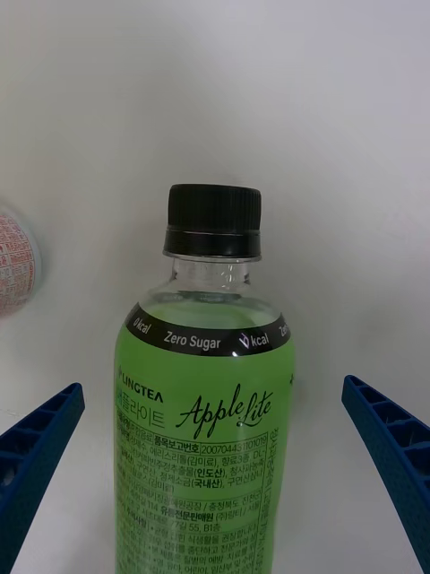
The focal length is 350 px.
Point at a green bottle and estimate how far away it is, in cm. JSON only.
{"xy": [203, 383], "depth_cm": 9.5}
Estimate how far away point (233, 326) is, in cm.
10.0
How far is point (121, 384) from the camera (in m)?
0.108
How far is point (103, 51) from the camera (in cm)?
13.8
